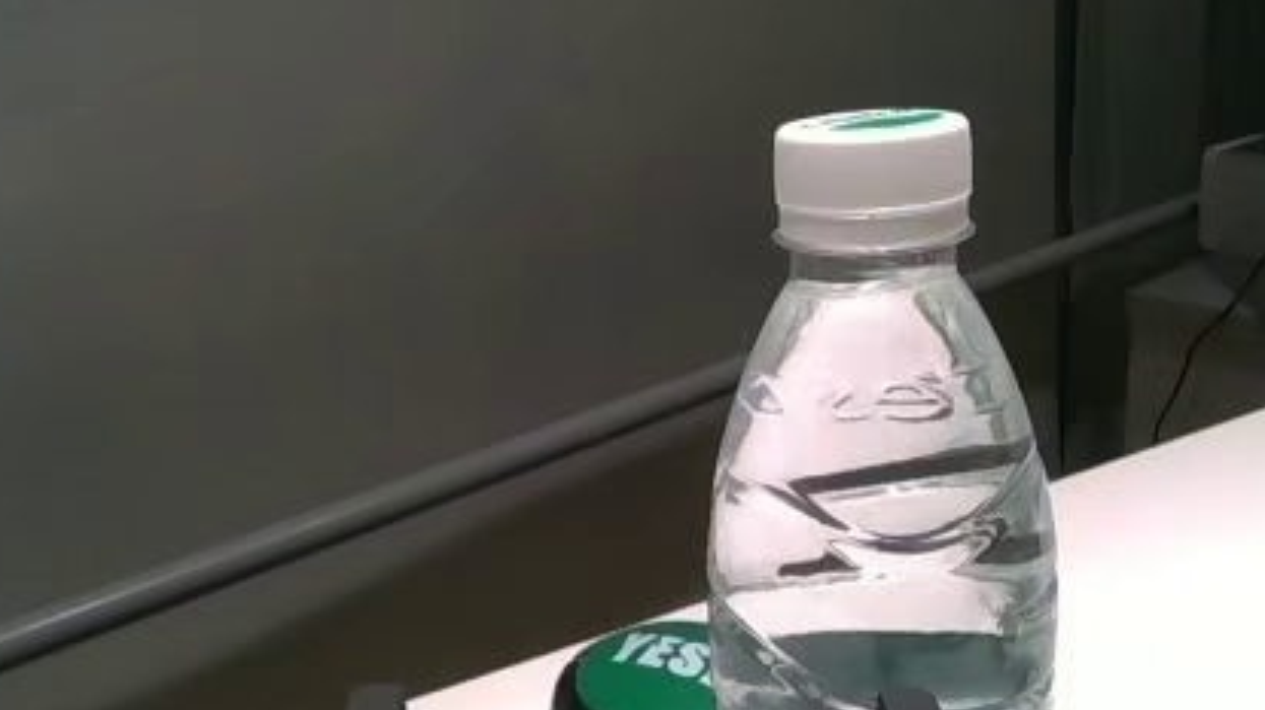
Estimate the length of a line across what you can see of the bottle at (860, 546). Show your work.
Physical size ≈ 5.9 cm
Edges: (708, 546), (1056, 546)
Size in the image = 1056 − 708 = 348 px
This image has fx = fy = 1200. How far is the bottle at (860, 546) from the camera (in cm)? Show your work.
Depth = focal length × physical size ÷ size in the image = 1200 × 5.9 ÷ 348 = 20.3 cm
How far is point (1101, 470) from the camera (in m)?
0.578
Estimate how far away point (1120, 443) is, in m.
1.439
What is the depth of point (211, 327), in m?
0.841
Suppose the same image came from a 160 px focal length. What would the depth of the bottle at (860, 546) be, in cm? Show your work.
Depth = focal length × physical size ÷ size in the image = 160 × 5.9 ÷ 348 = 2.7 cm
